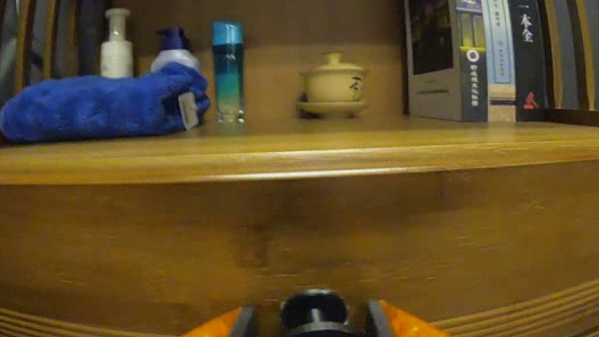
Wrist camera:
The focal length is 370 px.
Is it pixel [184, 110] or pixel [131, 0] that's closer to the camera?
Pixel [184, 110] is nearer.
Is it pixel [23, 3] or pixel [289, 224] that's closer to the camera?
Pixel [289, 224] is nearer.
Is it pixel [357, 58] or pixel [537, 199] that's closer to the camera?
Pixel [537, 199] is nearer.
